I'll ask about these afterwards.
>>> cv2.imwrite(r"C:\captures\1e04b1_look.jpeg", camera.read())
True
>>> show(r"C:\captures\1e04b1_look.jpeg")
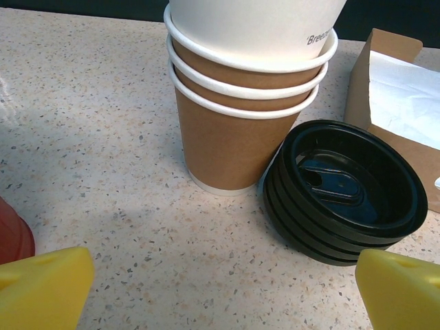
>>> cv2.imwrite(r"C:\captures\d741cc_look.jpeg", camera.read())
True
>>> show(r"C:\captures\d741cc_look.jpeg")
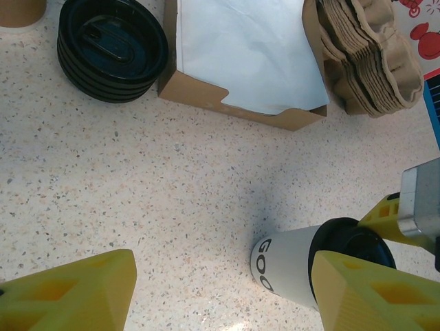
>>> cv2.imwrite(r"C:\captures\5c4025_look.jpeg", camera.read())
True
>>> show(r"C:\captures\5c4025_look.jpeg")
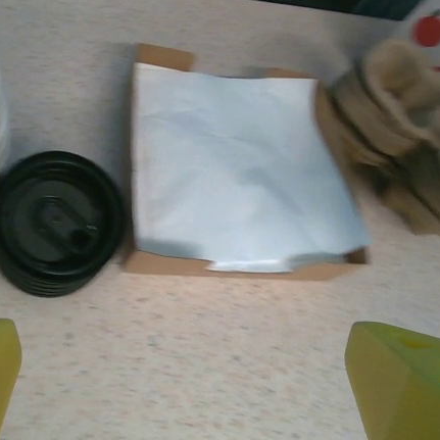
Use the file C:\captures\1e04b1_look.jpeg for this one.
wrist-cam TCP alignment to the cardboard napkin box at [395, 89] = 18.1 centimeters to the right, then 1.6 centimeters up
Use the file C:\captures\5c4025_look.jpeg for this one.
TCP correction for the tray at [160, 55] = 2.3 centimeters to the left, then 1.7 centimeters up
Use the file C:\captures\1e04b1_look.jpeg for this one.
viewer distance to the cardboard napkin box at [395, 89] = 28.1 centimeters
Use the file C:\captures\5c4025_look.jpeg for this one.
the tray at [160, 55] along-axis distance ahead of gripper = 34.2 centimeters
